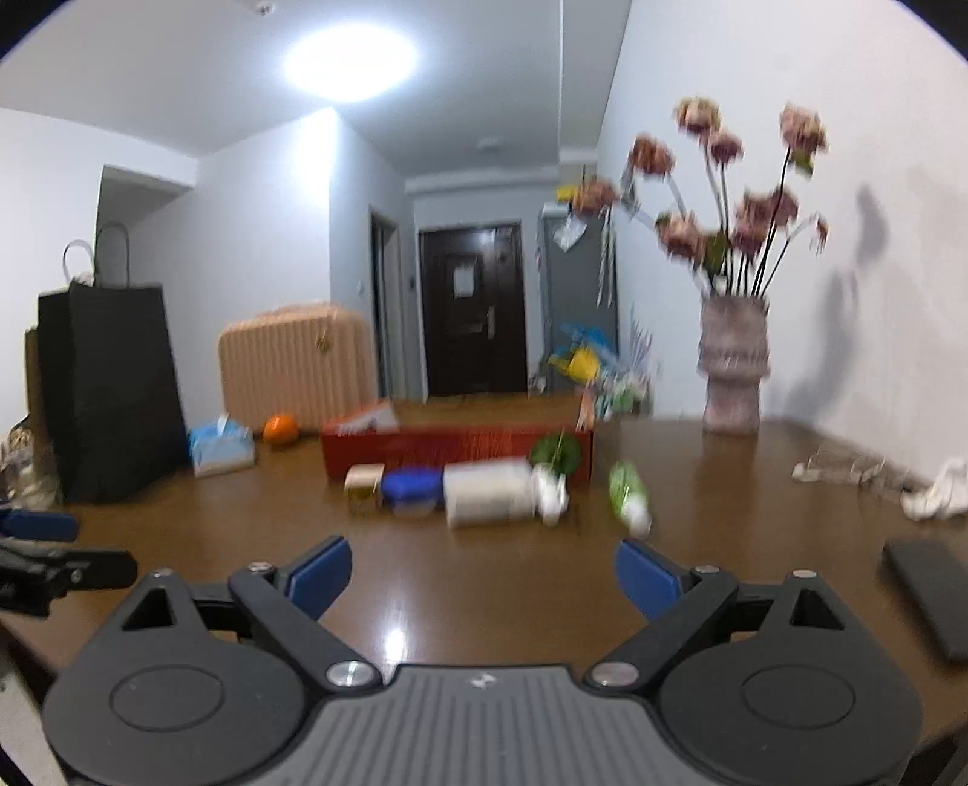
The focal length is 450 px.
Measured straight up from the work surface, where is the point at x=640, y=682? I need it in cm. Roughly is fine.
12 cm
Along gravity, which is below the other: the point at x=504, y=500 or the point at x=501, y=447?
The point at x=504, y=500
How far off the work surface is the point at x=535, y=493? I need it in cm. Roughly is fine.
3 cm
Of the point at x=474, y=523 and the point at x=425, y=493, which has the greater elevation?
The point at x=425, y=493
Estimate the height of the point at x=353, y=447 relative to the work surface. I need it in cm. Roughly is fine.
5 cm
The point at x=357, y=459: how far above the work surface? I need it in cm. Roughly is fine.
4 cm
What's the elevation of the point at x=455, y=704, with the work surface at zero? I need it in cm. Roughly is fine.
13 cm
